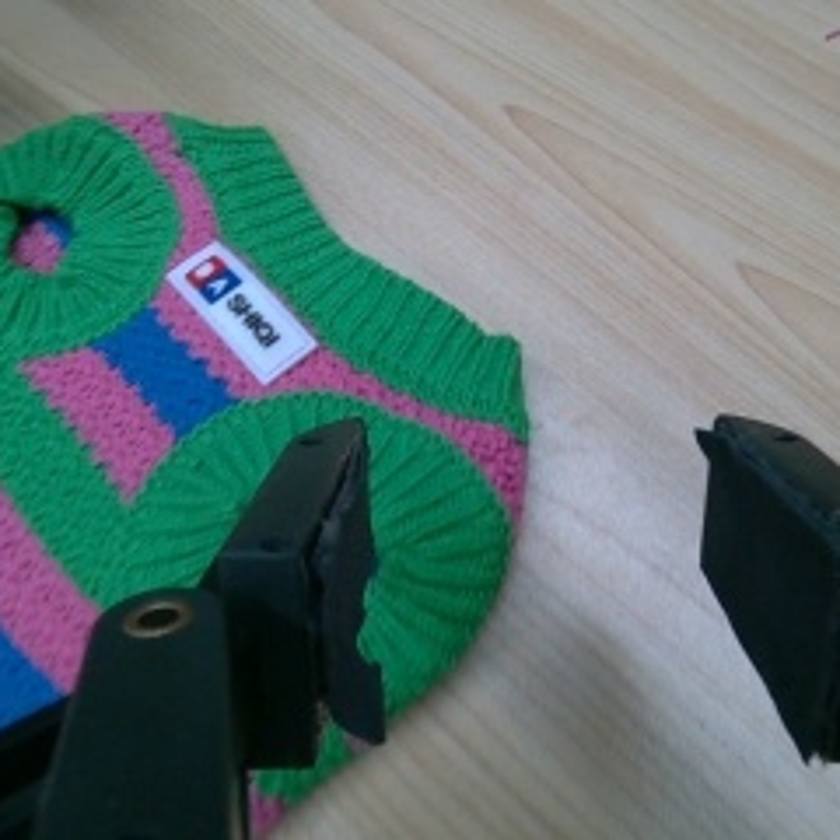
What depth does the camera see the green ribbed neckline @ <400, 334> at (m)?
0.162
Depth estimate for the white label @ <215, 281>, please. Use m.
0.167
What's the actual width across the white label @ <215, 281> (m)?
0.014
